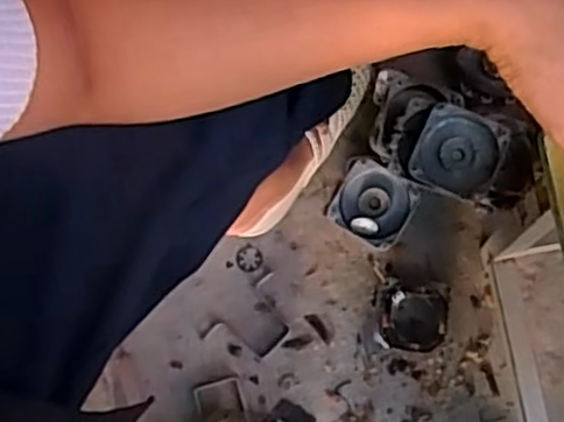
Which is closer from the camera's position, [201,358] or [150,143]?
[150,143]

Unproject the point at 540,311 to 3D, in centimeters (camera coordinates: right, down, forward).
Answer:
(28.5, 11.2, 84.3)

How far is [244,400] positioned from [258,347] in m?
0.057

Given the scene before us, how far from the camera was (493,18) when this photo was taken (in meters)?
0.332

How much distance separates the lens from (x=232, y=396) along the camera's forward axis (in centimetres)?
84.8

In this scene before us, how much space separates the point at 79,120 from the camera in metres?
0.396

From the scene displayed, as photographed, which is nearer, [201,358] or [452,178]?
[452,178]

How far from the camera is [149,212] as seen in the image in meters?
0.459

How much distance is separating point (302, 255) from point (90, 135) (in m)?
0.490

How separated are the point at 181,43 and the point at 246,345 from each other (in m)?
0.547

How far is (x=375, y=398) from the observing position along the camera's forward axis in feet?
2.768

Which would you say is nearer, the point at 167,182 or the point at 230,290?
the point at 167,182

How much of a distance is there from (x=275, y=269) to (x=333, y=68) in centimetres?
51.5

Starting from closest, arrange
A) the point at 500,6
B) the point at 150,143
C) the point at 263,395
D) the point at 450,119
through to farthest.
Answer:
the point at 500,6
the point at 150,143
the point at 450,119
the point at 263,395

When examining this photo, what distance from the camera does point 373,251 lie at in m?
0.867

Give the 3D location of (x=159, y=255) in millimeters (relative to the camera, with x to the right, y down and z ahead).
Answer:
(-73, 27, 490)

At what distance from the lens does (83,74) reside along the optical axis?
0.365 meters

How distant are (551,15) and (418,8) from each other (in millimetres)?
58

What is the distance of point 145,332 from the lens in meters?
0.871

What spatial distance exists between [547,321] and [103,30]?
0.642 meters

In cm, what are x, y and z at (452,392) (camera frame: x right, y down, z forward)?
(18.5, 19.7, 83.7)

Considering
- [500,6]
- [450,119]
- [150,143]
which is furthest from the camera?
[450,119]

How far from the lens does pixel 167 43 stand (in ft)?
1.178
